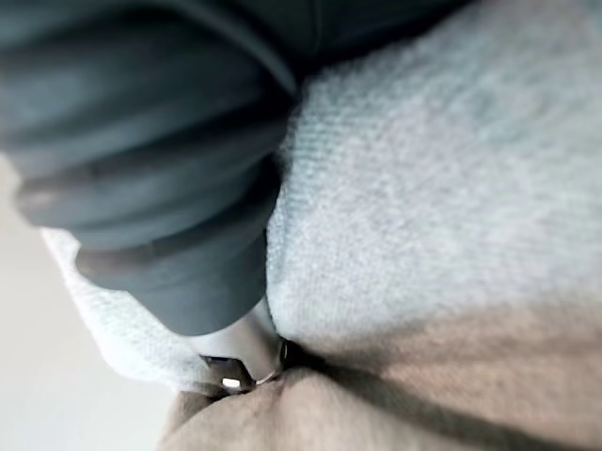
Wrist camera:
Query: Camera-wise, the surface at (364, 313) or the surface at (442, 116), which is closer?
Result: The surface at (442, 116).
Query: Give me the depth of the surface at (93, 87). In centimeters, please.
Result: 4.0 centimeters.
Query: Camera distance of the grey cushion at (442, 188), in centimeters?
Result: 5.7 centimeters.
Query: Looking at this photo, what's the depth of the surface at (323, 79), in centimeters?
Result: 6.3 centimeters.
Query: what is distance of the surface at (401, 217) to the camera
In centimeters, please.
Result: 6.4 centimeters.
